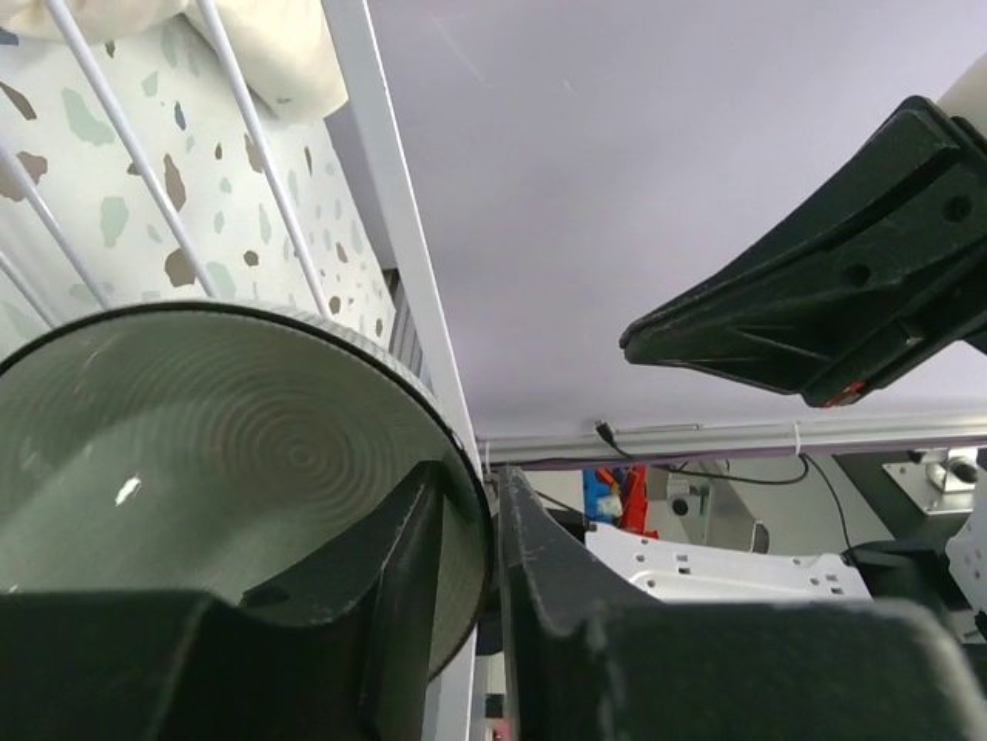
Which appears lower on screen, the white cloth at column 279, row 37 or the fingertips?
the fingertips
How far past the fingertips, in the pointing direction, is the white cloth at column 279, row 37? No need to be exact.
20 cm
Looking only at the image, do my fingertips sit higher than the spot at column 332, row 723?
yes
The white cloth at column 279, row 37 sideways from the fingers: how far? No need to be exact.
9 cm left
